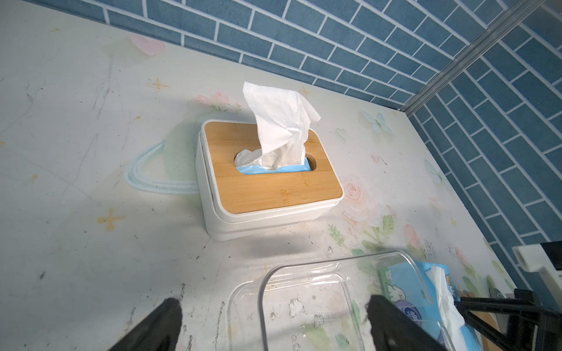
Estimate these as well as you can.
Looking at the image, the white tissue paper near (284, 112) is positioned relative to the wooden lid in this vertical direction: up.
For the wooden lid to line up with the gripper, a person would need to move it in this view to the right.
